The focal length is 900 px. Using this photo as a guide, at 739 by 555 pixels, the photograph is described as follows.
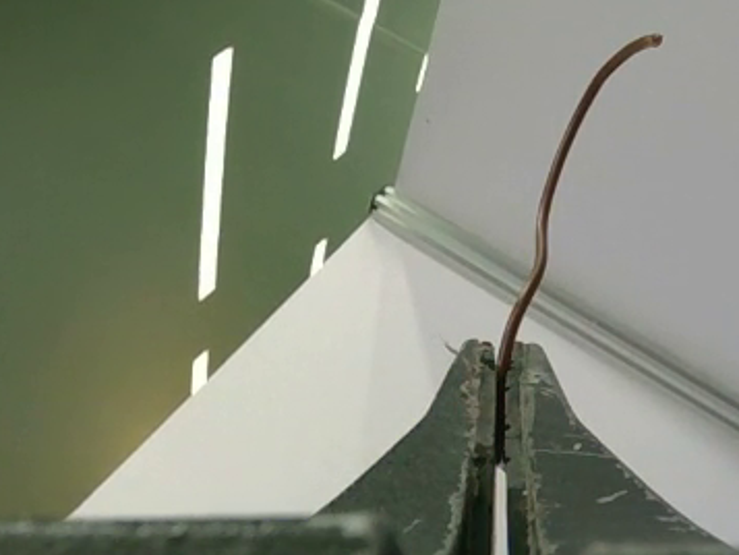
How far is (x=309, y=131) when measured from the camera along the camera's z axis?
4.695 ft

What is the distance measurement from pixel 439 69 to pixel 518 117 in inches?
3.85

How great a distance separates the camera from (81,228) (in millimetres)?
1218

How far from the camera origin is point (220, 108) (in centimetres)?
142.5

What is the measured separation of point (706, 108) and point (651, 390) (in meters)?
0.340

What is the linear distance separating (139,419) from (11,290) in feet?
0.784

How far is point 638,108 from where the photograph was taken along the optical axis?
80.8 centimetres

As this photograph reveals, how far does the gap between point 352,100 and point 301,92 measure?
0.280ft

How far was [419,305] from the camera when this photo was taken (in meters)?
0.999

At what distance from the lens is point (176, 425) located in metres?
0.865

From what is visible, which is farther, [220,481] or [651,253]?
[651,253]

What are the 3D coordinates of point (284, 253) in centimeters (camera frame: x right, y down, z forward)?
(-11.0, -3.3, 125.2)

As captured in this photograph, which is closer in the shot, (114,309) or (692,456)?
(692,456)

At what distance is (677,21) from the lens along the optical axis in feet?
2.414

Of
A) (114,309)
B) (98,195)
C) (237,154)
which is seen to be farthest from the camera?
(237,154)

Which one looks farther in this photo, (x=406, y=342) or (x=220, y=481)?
(x=406, y=342)

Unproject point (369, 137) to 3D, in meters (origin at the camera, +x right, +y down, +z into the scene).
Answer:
(0.004, -0.225, 1.447)

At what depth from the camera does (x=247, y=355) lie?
92.6 centimetres

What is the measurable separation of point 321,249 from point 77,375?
36.4cm

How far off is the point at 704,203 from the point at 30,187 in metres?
0.874

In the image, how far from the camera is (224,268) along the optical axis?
121.8cm

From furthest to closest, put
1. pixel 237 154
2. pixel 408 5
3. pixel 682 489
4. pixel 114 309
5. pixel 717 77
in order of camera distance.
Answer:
1. pixel 408 5
2. pixel 237 154
3. pixel 114 309
4. pixel 682 489
5. pixel 717 77

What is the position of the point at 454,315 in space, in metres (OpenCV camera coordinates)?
(0.097, 0.042, 0.998)
